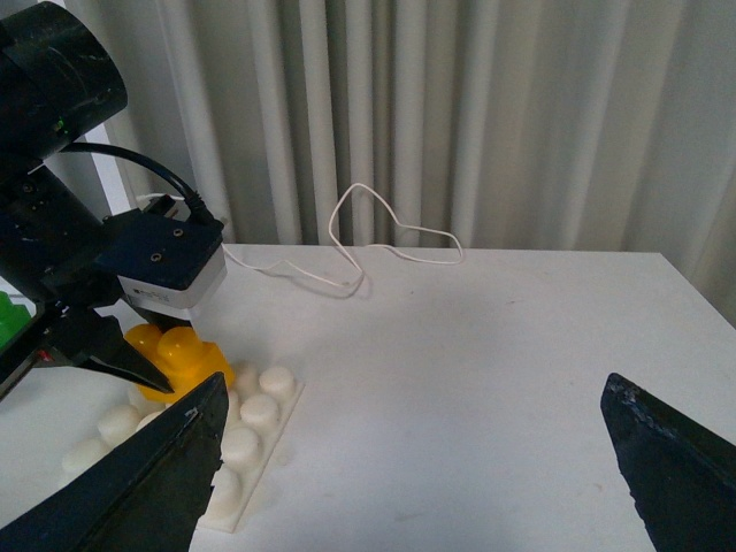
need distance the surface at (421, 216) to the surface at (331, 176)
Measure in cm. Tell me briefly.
The surface at (331, 176) lies at a distance from the surface at (421, 216) of about 12.9 cm.
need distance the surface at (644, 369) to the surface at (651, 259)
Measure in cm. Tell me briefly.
The surface at (651, 259) lies at a distance from the surface at (644, 369) of about 22.5 cm.
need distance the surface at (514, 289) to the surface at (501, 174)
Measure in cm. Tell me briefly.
The surface at (501, 174) lies at a distance from the surface at (514, 289) of about 16.4 cm.
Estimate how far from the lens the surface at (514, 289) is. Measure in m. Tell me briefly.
The surface at (514, 289) sits 0.499 m from the camera.
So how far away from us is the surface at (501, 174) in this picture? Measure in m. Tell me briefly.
The camera sees the surface at (501, 174) at a depth of 0.578 m.
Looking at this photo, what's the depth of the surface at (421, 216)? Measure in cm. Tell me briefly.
The estimated depth of the surface at (421, 216) from the camera is 60.4 cm.
